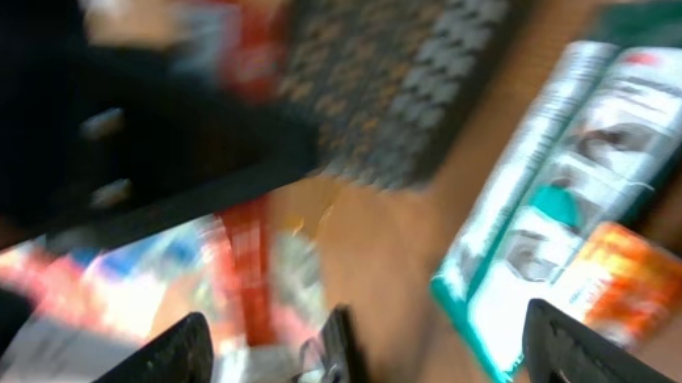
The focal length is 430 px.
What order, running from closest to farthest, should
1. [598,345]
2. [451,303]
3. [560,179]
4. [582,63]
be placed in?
[598,345]
[560,179]
[582,63]
[451,303]

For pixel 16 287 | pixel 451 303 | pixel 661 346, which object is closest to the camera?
pixel 661 346

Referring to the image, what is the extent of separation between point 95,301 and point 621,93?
3.677 ft

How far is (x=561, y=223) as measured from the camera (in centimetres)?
28.3

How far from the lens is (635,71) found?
276mm

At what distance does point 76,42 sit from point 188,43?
0.039 meters

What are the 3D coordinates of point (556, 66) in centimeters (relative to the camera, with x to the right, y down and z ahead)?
(22.3, -12.9, 42.7)

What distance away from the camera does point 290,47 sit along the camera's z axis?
1.493 ft

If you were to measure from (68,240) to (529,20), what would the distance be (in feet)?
1.769

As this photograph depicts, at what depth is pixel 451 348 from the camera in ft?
1.341

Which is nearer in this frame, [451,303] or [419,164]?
[451,303]

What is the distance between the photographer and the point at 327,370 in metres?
0.580

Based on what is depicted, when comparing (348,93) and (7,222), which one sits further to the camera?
(348,93)

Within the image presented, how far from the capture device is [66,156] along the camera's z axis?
0.130 metres

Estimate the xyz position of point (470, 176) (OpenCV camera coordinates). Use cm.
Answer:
(15.4, -1.8, 49.8)

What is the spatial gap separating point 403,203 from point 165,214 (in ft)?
1.741

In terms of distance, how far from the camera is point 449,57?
19.76 inches

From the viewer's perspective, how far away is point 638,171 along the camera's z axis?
0.258 metres

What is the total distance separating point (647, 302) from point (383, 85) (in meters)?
0.347

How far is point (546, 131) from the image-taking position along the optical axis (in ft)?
1.086

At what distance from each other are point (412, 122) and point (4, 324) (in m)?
0.459

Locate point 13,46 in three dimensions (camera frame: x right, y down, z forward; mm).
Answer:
(-87, -39, 115)
